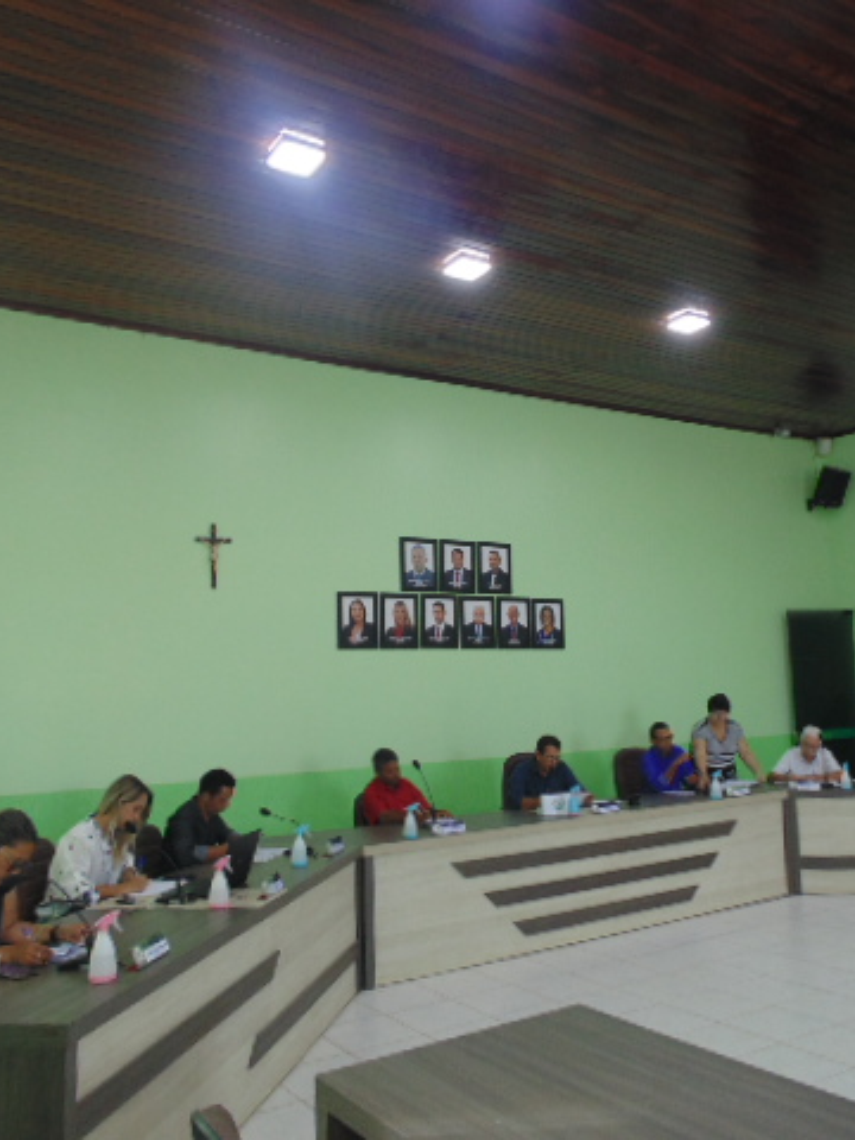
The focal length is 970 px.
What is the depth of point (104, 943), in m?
2.873
